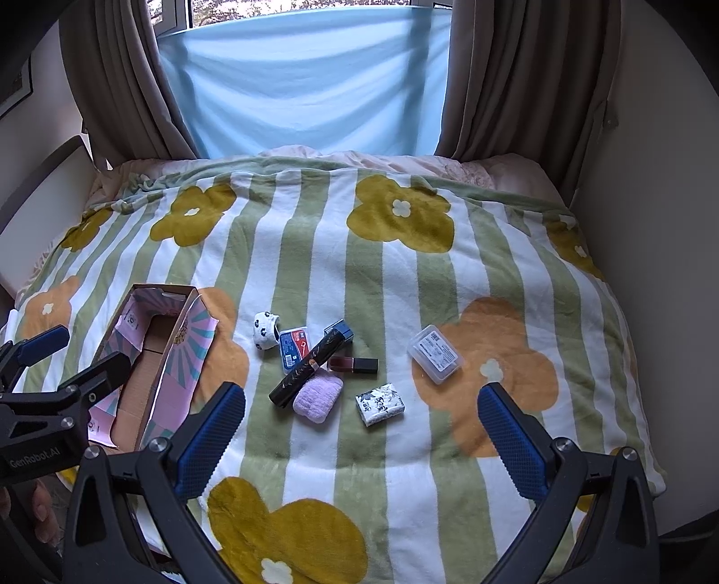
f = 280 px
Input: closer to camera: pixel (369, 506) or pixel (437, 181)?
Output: pixel (369, 506)
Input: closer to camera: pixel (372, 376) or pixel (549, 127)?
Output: pixel (372, 376)
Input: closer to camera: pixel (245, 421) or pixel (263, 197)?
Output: pixel (245, 421)
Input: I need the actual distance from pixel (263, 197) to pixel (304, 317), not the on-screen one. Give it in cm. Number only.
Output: 36.9
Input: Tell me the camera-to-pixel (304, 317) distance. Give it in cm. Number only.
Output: 47.8
